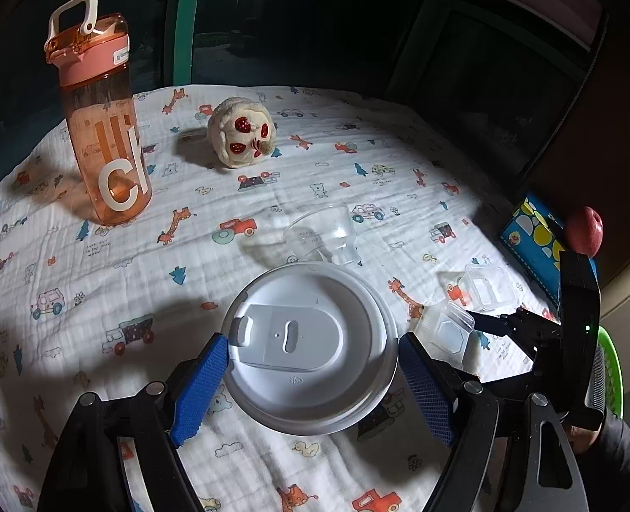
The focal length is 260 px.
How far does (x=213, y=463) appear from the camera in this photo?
0.126m

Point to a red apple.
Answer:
(584,230)

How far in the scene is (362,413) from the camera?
0.322ft

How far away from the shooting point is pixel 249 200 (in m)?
0.281

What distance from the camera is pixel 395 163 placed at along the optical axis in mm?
418

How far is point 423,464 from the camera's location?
5.92 inches

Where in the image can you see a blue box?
[536, 238]

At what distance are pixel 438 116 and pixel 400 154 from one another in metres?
0.365

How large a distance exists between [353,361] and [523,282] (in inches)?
15.08

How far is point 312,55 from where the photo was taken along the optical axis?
1.464 feet

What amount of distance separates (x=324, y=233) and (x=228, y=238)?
0.327ft

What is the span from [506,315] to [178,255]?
32.8 centimetres

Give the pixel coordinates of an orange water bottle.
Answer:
[101, 120]

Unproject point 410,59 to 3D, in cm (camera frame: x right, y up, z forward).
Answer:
(27.9, 58.0, 56.3)

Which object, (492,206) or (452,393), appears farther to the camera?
(492,206)

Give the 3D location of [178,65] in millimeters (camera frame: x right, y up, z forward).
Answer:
(-224, 322, 300)

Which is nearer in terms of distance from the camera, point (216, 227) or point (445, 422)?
point (445, 422)

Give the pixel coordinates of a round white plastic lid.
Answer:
[308,346]

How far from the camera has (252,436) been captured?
0.146 metres

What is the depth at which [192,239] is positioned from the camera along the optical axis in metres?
0.233

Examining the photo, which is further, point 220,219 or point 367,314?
point 220,219

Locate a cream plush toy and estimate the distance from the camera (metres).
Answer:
(242, 131), 0.264 metres

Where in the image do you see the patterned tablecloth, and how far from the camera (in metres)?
(101,276), 0.183 metres
